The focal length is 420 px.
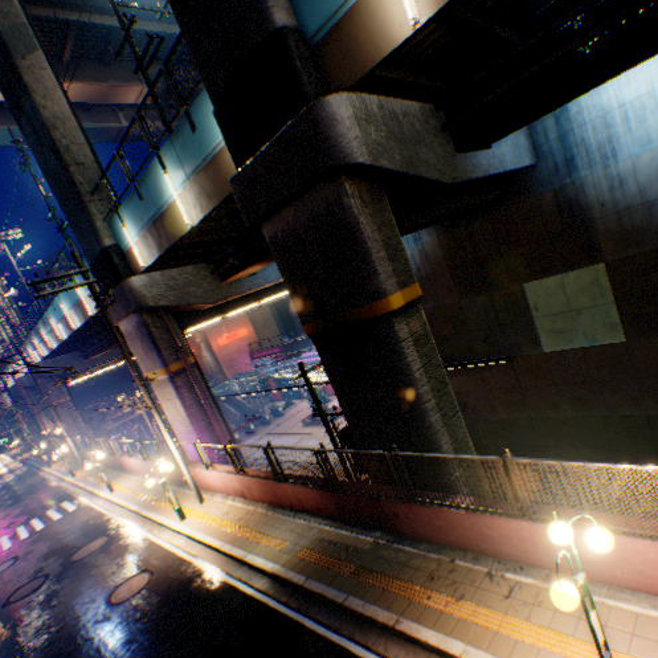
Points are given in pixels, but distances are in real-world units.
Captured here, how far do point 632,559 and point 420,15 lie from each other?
9.27 meters

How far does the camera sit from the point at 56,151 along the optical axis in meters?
19.4

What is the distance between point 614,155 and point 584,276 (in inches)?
157

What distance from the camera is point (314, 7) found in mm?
8900

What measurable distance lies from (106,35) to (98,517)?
28.3m

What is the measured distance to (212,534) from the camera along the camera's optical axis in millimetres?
13298

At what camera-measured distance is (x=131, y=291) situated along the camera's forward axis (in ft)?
63.6

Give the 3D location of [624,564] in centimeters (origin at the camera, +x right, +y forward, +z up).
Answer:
(434, 568, -348)

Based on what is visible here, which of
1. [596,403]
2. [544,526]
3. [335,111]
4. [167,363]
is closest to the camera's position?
[544,526]

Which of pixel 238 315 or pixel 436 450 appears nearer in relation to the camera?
pixel 436 450

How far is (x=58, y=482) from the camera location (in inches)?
1269

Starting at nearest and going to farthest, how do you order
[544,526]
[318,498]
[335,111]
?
[544,526] → [335,111] → [318,498]

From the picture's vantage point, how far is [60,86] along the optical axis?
19924mm

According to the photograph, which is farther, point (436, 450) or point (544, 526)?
point (436, 450)

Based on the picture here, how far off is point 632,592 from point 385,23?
10.3m

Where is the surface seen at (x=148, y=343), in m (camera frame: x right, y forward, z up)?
(-8.17, 20.13, -0.78)

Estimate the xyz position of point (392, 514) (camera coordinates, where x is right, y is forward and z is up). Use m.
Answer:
(1.44, 9.17, -4.20)

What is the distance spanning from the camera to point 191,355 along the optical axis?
20803mm

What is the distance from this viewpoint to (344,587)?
845 centimetres

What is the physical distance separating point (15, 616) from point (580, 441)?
21.6m

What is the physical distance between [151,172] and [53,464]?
36255mm

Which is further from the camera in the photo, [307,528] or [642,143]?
[642,143]

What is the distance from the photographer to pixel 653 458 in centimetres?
1517
